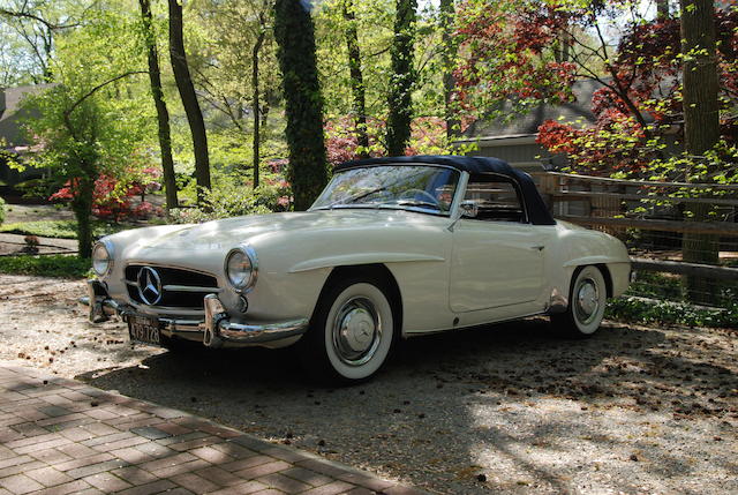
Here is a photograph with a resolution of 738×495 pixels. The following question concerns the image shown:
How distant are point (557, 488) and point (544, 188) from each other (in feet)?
22.1

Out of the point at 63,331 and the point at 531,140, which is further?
the point at 531,140

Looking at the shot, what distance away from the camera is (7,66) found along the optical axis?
53.0 m

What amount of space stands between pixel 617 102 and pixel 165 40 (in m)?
11.6

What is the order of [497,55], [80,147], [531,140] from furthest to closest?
[531,140] → [80,147] → [497,55]

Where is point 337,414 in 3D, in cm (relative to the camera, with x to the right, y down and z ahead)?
(-19, 101, 426)

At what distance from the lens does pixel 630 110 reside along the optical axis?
13906 millimetres

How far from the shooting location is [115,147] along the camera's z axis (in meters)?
16.3

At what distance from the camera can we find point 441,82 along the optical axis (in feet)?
43.4

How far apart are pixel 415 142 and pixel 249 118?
16.3 meters

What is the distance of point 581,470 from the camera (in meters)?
3.37

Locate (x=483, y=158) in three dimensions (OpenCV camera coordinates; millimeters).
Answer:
(1024, -792, 6270)

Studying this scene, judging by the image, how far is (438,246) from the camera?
17.2ft

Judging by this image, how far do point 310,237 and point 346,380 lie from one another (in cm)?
102

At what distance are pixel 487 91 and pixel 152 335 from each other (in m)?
9.35

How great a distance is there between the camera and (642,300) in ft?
28.1

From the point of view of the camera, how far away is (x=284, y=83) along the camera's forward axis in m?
10.2

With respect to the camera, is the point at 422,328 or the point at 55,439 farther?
the point at 422,328

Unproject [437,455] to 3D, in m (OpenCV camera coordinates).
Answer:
(0.35, 1.06, 3.57)

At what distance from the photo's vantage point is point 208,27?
2802cm

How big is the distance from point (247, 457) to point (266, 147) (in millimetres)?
22232

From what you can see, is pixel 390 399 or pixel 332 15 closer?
pixel 390 399

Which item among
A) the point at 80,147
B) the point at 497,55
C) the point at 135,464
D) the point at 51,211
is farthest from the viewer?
the point at 51,211
